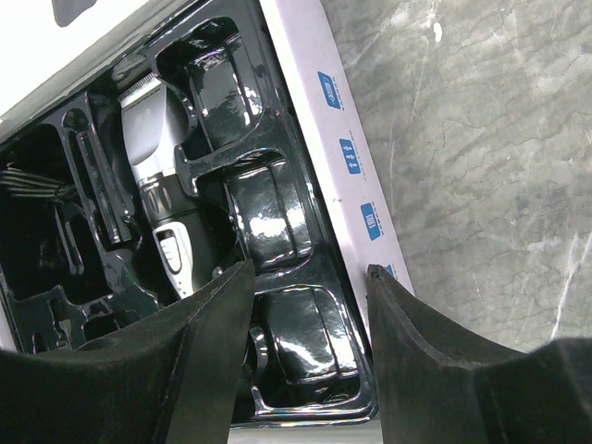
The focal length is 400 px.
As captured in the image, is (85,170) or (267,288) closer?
(267,288)

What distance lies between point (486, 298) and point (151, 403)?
164mm

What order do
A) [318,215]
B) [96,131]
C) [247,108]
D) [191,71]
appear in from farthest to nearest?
[96,131] → [191,71] → [247,108] → [318,215]

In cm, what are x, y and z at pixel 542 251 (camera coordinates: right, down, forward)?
(10.9, 1.3, 16.9)

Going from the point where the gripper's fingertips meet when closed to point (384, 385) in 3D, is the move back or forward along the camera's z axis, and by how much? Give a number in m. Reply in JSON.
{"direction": "back", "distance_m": 0.051}

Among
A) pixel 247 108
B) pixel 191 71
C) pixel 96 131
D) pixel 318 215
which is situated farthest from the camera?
pixel 96 131

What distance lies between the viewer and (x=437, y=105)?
0.599ft

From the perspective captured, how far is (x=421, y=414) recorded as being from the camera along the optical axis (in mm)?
62

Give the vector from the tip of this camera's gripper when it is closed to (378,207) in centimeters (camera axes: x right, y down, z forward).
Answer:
(3.4, -2.5, 3.6)

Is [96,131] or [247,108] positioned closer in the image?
[247,108]

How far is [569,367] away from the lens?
1.19 inches

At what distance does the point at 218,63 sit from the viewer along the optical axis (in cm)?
18.7

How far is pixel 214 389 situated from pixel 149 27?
0.17m

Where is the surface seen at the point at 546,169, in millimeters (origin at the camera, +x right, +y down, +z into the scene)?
(108, -22, 164)

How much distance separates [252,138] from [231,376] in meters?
0.10

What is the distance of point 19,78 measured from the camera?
232 millimetres

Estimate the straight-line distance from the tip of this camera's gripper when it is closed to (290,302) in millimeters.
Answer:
34

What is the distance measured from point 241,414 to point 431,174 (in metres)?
0.15

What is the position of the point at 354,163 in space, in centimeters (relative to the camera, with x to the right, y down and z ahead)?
(2.6, -2.5, 17.3)

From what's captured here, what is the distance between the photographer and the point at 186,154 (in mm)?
206

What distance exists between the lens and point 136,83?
219mm

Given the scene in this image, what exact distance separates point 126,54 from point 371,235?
0.490 feet

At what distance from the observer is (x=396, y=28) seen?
18.6cm

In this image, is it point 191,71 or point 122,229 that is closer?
point 191,71

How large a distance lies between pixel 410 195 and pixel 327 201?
0.202 feet

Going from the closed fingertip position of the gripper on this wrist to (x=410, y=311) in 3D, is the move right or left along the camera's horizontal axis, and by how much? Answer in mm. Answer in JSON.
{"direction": "right", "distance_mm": 22}

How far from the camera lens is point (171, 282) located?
218mm
